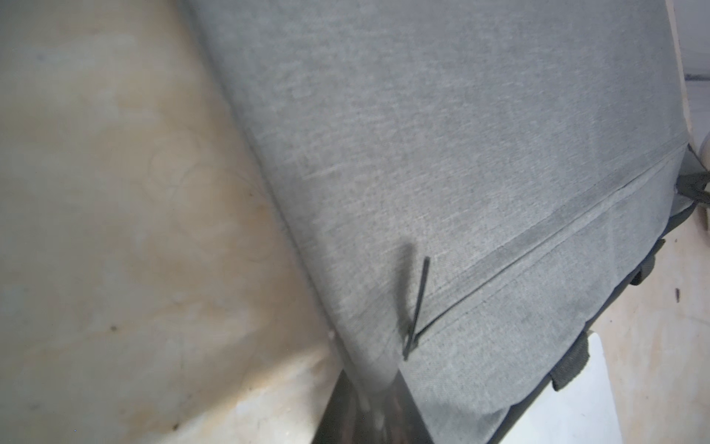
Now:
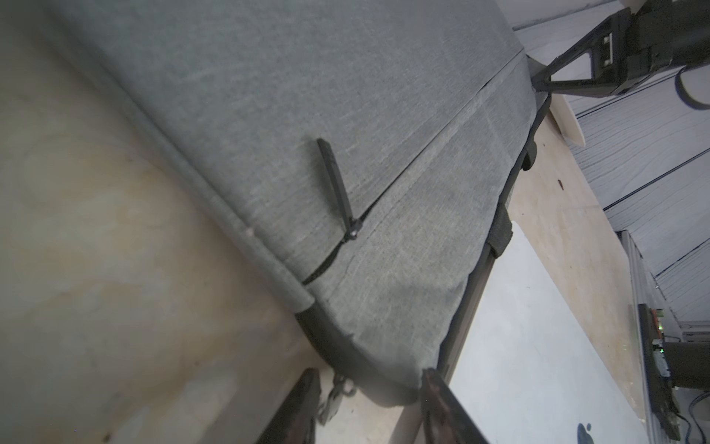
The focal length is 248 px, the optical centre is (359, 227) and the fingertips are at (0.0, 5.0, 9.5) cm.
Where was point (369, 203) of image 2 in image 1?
[434, 316]
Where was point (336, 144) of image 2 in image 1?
[427, 250]
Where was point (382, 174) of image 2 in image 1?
[461, 284]
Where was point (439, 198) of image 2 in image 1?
[512, 317]
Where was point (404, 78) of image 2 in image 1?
[530, 172]
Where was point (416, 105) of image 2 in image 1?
[532, 205]
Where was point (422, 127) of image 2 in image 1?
[527, 232]
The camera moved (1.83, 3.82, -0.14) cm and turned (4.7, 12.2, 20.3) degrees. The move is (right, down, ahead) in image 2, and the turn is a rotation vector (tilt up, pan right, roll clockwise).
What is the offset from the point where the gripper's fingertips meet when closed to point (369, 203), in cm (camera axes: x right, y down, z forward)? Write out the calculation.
Same point in image 1: (434, 316)
Lens distortion: small
Corrected for the turn = (434, 316) rotated by (-4.7, -12.2, -20.3) degrees = (410, 312)
Parallax in y = 312 - 203 = 109 px
Pixels from centre = 312 - 227 = 85 px
Depth = (focal length * move down - pixels from centre * move ahead) / parallax = (248 * 3.82 - 85 * (-0.14)) / 109 = (947.36 - (-11.9)) / 109 = 959.26 / 109 = 8.8 cm
Right of the camera = (x - centre x) * depth / focal length = (369 - 359) * 8.8 / 248 = 0.4 cm
Down from the camera = (y - centre y) * depth / focal length = (203 - 227) * 8.8 / 248 = -0.9 cm
Offset = (right, down, depth) - fingertips = (0.4, -0.9, 8.8) - (0.0, 5.0, 9.5) = (0.4, -5.9, -0.7) cm
Is that point where the fingertips would close? no
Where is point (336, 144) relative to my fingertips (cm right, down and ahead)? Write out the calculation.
Same point in image 1: (427, 250)
Lens distortion: small
Corrected for the turn = (427, 250) rotated by (-4.7, -12.2, -20.3) degrees = (381, 254)
Parallax in y = 254 - 144 = 110 px
Pixels from centre = 254 - 227 = 27 px
Depth = (focal length * move down - pixels from centre * move ahead) / parallax = (248 * 3.82 - 27 * (-0.14)) / 110 = (947.36 - (-3.78)) / 110 = 951.14 / 110 = 8.6 cm
Right of the camera ~ -0.8 cm
Down from the camera ~ -2.7 cm
Offset = (right, down, depth) - fingertips = (-0.8, -2.7, 8.6) - (0.0, 5.0, 9.5) = (-0.8, -7.7, -0.9) cm
Is that point where the fingertips would close? no
